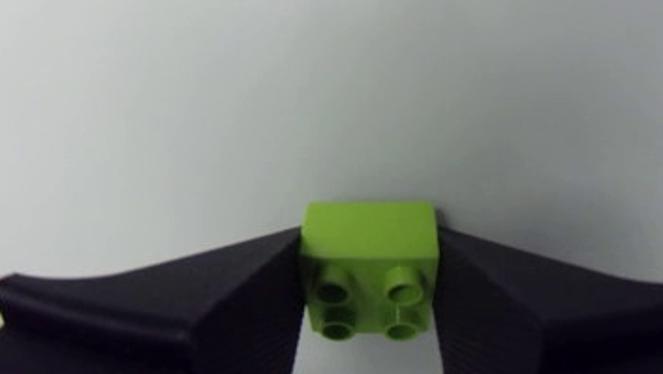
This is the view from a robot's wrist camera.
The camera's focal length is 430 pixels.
pixel (x=615, y=53) camera distance: 8.6 cm
viewer distance to pixel (x=92, y=132): 12.6 cm
depth reading for pixel (x=656, y=104): 8.8 cm
distance between pixel (x=656, y=104) and pixel (x=64, y=91): 18.1 cm
